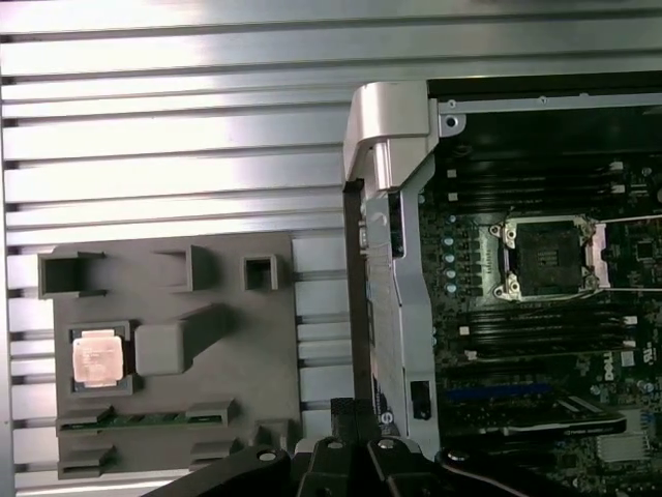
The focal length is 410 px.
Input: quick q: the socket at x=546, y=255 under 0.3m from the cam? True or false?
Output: false
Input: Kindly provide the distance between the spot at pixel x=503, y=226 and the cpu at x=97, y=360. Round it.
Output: 38cm
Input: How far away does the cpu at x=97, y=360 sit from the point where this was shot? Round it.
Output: 35cm
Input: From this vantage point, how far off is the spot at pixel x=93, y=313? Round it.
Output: 37cm
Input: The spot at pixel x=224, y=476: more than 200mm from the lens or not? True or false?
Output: false
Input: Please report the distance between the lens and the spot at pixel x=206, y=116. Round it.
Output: 38cm
